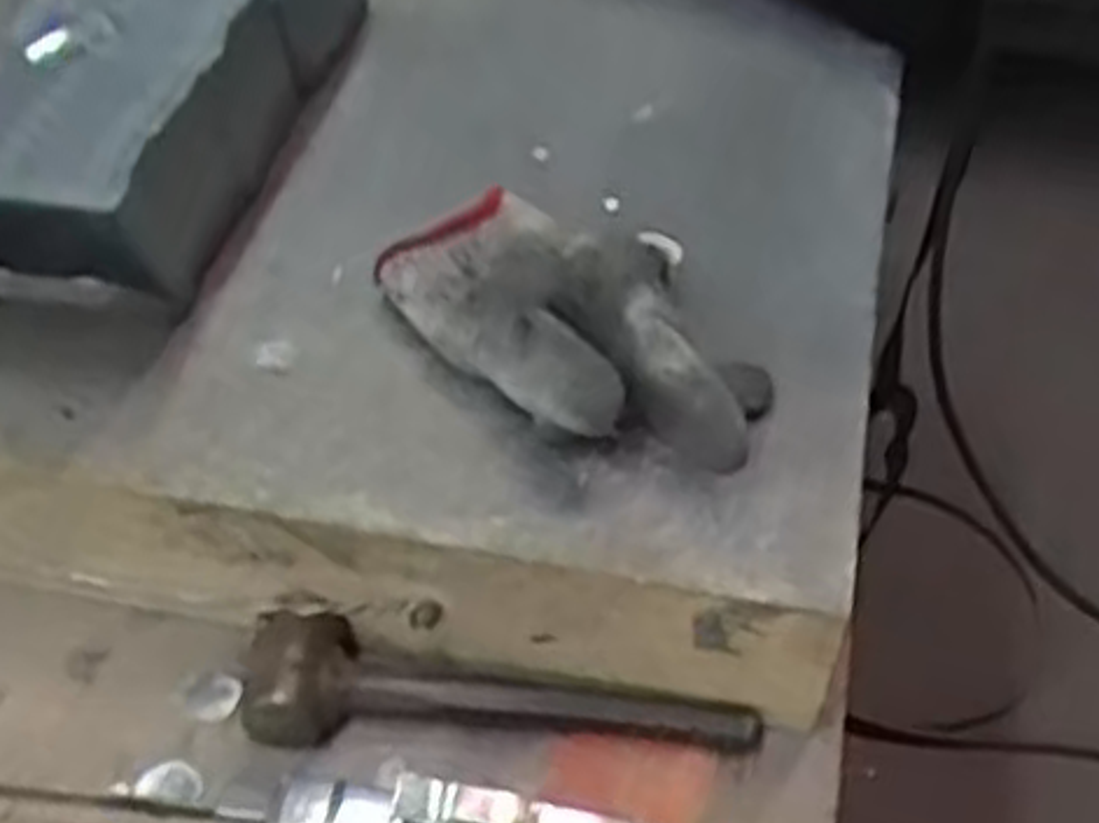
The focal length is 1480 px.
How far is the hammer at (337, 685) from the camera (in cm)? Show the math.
Opposite edges: (240, 715), (762, 718)
Real size across the view: about 19.7 cm
Apparent size = sqrt((762 - 240)^2 + (718 - 715)^2) = 522 px
Depth = focal length * real size / apparent size = 1480 * 19.7 / 522 = 55.9 cm
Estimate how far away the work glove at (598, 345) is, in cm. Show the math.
Opposite edges: (375, 264), (774, 391)
Real size across the view: about 16.2 cm
Apparent size = sqrt((774 - 375)^2 + (391 - 264)^2) = 419 px
Depth = focal length * real size / apparent size = 1480 * 16.2 / 419 = 57.2 cm
